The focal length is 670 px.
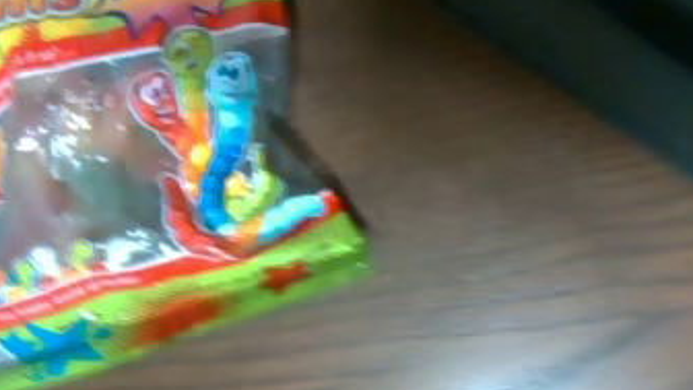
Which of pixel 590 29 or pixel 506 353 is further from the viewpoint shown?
pixel 506 353

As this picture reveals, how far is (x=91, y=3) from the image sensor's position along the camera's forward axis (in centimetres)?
22.0

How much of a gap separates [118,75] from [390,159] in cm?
8.8

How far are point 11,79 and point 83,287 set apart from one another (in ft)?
0.23

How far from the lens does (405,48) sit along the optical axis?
0.23 m

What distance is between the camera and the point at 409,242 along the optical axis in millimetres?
229

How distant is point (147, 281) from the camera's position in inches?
8.66

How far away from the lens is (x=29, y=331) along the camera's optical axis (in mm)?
234

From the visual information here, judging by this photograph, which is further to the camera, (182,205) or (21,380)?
(21,380)

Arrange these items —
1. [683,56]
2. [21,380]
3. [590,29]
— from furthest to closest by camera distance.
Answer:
[21,380] → [683,56] → [590,29]

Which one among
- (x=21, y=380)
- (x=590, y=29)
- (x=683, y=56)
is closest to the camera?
(x=590, y=29)

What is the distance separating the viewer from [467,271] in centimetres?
22.5

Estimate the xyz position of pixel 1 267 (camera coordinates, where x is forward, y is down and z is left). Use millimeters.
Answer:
(230, 24, 111)

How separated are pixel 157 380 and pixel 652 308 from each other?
177 mm

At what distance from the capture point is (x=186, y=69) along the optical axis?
0.21 meters

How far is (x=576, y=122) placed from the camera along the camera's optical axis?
21.7 cm

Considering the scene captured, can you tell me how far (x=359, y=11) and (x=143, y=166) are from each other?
0.09m

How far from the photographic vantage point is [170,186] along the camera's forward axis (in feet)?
0.71

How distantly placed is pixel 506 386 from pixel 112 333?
0.438ft

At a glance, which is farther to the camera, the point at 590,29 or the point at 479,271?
the point at 479,271

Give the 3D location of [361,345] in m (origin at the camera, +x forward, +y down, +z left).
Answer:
(0.233, 0.053, -0.006)

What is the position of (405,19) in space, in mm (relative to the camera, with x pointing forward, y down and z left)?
(229, -59, -21)

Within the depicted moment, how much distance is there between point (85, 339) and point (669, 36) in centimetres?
21.6
